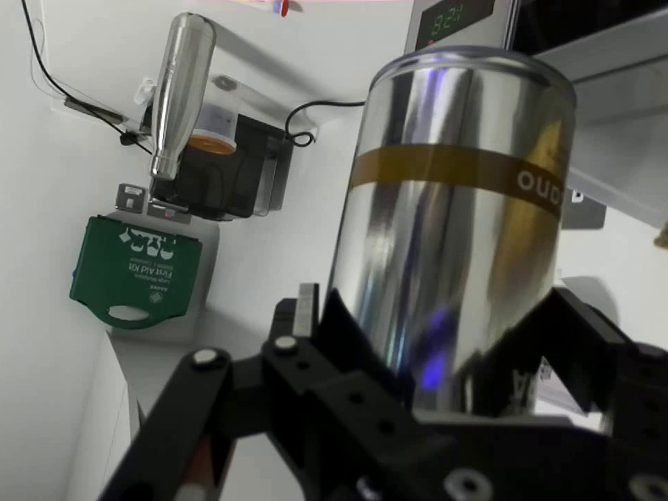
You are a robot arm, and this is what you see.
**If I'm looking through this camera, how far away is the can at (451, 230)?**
about 13.2 cm

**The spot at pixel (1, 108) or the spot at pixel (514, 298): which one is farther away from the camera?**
the spot at pixel (1, 108)

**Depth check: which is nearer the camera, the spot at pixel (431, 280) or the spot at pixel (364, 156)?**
the spot at pixel (431, 280)

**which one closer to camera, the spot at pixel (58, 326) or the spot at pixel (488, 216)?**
the spot at pixel (488, 216)

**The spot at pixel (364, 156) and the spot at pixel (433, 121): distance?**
about 2.5 cm

